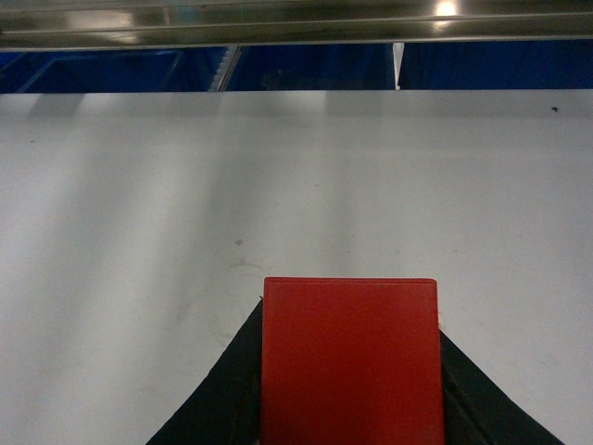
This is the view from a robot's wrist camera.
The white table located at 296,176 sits 33.9 centimetres from the camera.
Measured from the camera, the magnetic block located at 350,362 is 7.1 centimetres away.
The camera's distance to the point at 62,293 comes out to 30.2 centimetres.
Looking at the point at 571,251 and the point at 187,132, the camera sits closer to the point at 571,251.
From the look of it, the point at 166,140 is 37.5 centimetres from the camera.
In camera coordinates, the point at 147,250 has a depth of 31.4 centimetres.
